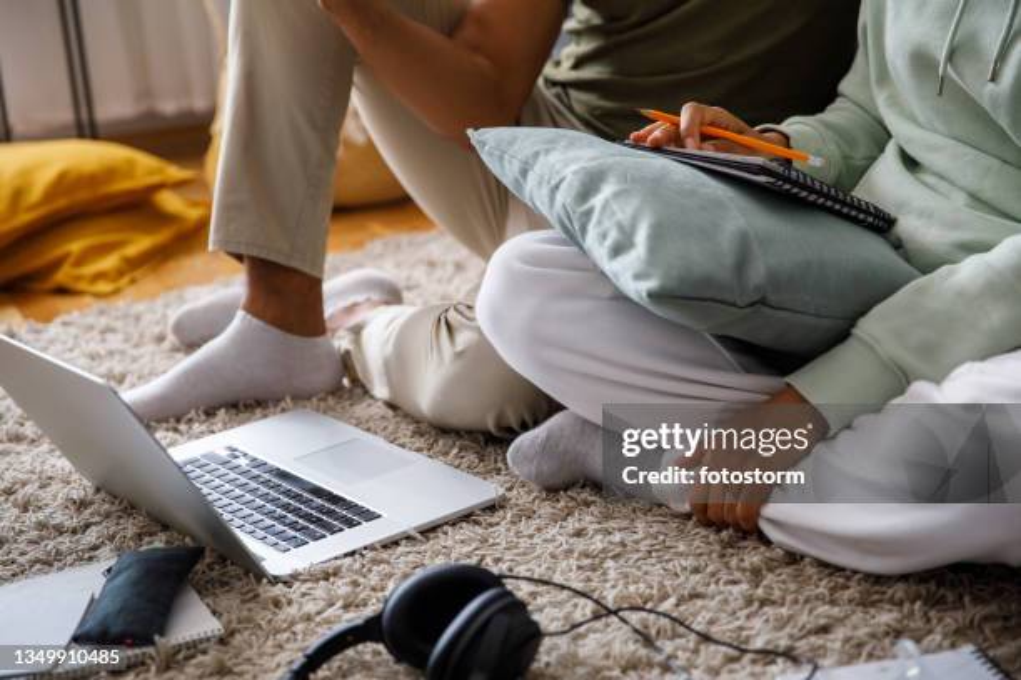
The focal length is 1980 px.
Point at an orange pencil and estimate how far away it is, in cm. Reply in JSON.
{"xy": [738, 139], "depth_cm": 183.8}
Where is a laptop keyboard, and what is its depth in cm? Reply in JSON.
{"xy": [272, 500], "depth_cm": 191.2}
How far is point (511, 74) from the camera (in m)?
2.13
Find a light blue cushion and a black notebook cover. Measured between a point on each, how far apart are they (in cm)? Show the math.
Light blue cushion: pixel (701, 239), depth ≈ 167.0 cm
Black notebook cover: pixel (781, 182), depth ≈ 172.8 cm
Gap in the image plane ≈ 9.2 cm
Depth gap = 172.8 - 167.0 = 5.8 cm
Distance = √(gap in the image plane² + depth gap²) = √(9.2² + 5.8²) = 10.9 cm
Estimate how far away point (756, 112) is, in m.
2.13
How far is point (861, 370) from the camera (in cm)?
171.0
